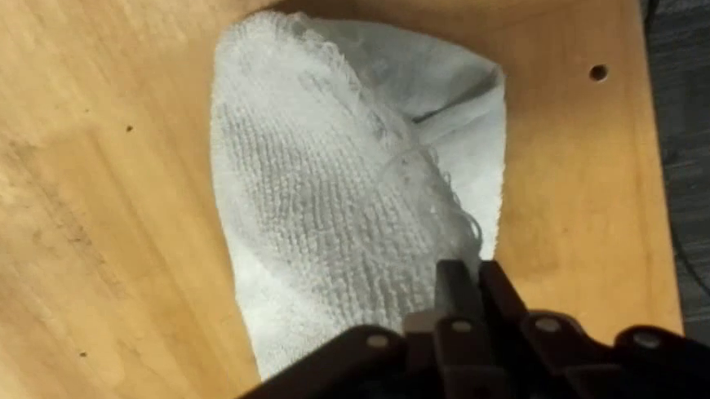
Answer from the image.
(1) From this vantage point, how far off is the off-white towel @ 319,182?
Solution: It's about 21.7 cm away.
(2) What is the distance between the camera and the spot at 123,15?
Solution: That's 35.4 cm.
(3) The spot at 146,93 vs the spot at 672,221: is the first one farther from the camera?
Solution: No
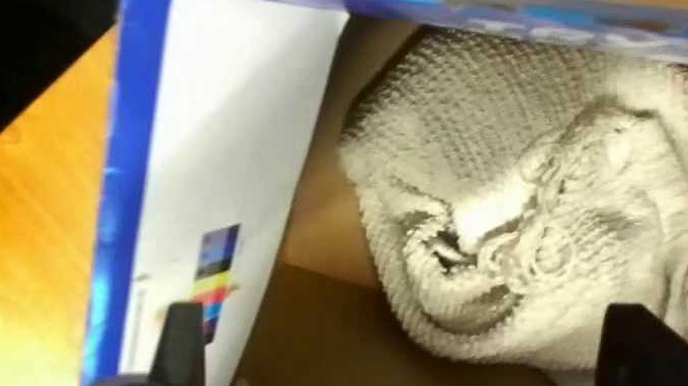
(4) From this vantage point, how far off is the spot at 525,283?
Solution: It's about 36.2 cm away.
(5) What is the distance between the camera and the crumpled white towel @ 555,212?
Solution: That's 35.6 cm.
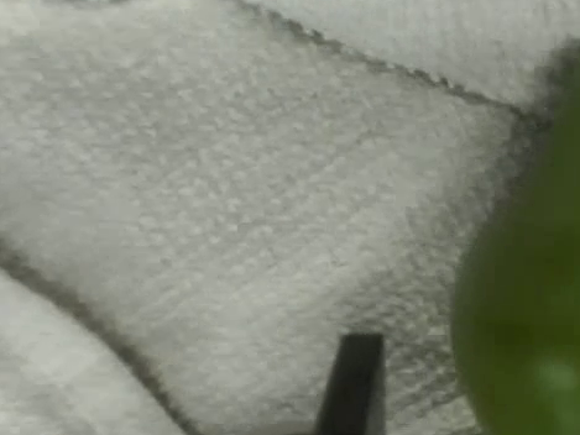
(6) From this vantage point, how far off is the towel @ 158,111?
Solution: It's about 20.0 cm away.
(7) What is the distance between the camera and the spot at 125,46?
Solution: That's 19.4 cm.
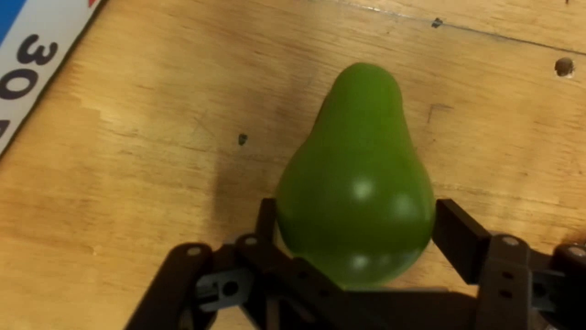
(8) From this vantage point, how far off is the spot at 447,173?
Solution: It's about 17.7 cm away.
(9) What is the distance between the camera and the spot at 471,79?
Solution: That's 17.1 cm.
